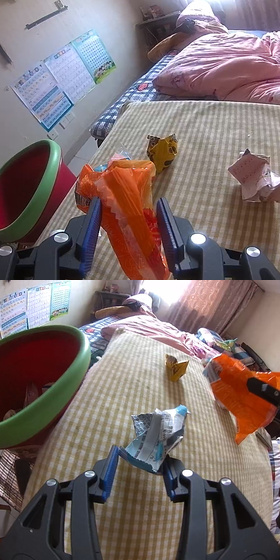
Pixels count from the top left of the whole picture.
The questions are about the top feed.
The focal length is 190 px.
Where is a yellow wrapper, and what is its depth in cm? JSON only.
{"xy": [161, 152], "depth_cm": 25.9}
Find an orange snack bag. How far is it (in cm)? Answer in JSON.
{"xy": [128, 210], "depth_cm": 11.0}
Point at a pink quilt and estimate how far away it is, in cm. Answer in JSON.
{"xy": [266, 72], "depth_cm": 62.7}
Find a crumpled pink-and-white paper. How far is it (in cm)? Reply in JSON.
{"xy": [257, 183], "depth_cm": 17.1}
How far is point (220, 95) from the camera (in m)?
0.754
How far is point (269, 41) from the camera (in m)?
0.785
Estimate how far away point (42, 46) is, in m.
1.421
